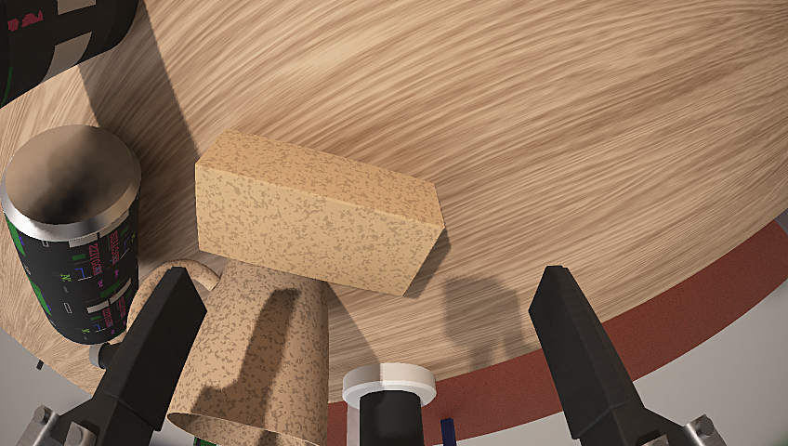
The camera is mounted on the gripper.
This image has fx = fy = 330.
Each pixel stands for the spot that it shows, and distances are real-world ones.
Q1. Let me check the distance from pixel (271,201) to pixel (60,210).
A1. 3.5 in

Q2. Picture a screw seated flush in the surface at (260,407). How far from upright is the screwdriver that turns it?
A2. 90 deg

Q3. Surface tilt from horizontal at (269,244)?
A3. 0 deg

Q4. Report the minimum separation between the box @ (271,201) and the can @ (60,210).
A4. 1.3 in

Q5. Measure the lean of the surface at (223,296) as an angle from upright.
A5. 5 deg

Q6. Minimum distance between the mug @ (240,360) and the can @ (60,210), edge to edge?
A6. 0.6 in

